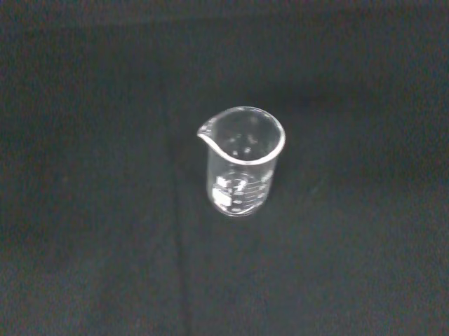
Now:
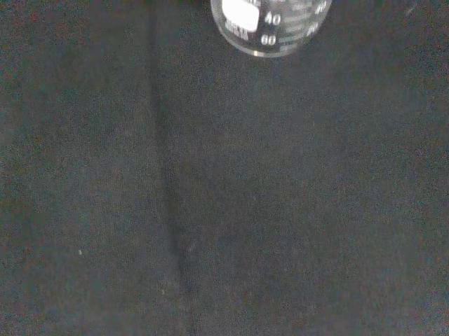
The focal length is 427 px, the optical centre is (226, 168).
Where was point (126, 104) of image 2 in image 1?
[162, 243]
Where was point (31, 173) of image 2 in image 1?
[113, 282]
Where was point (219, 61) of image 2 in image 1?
[211, 219]
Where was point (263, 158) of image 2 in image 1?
[234, 271]
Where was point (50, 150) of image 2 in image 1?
[123, 269]
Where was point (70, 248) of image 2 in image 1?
[133, 321]
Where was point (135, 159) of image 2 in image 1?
[167, 273]
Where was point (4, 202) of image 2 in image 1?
[99, 297]
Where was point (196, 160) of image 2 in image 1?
[198, 273]
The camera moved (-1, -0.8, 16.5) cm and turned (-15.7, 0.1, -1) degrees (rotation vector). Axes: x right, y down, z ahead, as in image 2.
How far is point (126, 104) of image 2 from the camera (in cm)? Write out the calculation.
Match in image 1: (162, 243)
Lens distortion: small
Without the rotation = (162, 243) rotated by (15.7, -0.1, 1) degrees = (162, 124)
Shift in x = 162 - 126 = 36 px
Pixels from centre = 162 - 226 = -64 px
Depth = (focal length * move right - pixels from centre * move ahead) / shift = (427 * (-1) - (-64) * 16.5) / 36 = (-427 - (-1056)) / 36 = 629 / 36 = 17.5 cm
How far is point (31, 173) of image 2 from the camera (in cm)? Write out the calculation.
Match in image 1: (113, 282)
Lens distortion: small
Without the rotation = (113, 282) rotated by (15.7, -0.1, 1) degrees = (115, 161)
Shift in x = 115 - 31 = 84 px
Pixels from centre = 115 - 226 = -111 px
Depth = (focal length * move right - pixels from centre * move ahead) / shift = (427 * (-1) - (-111) * 16.5) / 84 = (-427 - (-1831.5)) / 84 = 1404.5 / 84 = 16.7 cm
